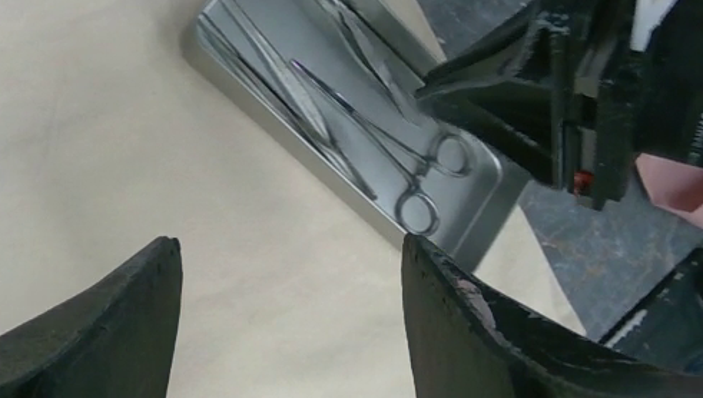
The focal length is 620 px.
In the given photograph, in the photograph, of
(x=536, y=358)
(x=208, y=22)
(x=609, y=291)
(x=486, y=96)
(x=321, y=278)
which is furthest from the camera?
(x=609, y=291)

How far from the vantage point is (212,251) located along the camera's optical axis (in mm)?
307

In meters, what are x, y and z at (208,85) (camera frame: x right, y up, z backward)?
(-0.073, 0.058, -0.307)

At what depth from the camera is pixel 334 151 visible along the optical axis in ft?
1.12

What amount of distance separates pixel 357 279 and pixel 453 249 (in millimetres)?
65

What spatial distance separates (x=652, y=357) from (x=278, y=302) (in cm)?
27.9

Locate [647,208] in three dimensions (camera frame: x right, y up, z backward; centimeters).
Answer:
(20.7, -0.6, -45.4)

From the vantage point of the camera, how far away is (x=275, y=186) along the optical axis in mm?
324

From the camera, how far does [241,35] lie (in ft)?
1.04

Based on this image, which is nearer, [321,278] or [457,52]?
[321,278]

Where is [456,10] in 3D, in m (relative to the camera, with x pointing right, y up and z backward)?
(0.064, 0.117, -0.385)

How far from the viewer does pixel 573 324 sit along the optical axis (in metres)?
0.41

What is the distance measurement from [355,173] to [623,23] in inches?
7.03

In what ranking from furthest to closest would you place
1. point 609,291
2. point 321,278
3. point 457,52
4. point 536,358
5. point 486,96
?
point 609,291 > point 457,52 > point 321,278 > point 486,96 > point 536,358

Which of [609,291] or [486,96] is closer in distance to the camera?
[486,96]

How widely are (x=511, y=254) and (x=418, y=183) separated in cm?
7.7

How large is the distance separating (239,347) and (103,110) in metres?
0.13

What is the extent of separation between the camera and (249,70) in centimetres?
31.8

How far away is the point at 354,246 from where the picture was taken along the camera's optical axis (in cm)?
34.4

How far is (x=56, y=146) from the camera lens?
273 mm

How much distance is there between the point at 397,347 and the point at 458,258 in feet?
0.20

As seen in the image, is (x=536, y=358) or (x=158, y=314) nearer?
(x=536, y=358)

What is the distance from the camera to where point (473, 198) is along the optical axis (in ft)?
1.25
